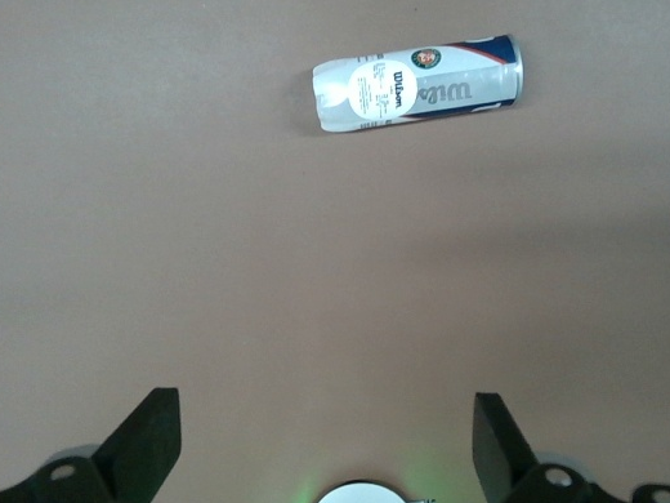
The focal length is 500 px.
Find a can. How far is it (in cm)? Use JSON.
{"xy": [378, 90], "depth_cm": 50.2}
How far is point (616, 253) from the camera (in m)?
0.624
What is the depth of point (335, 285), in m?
0.629
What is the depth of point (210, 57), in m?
0.563
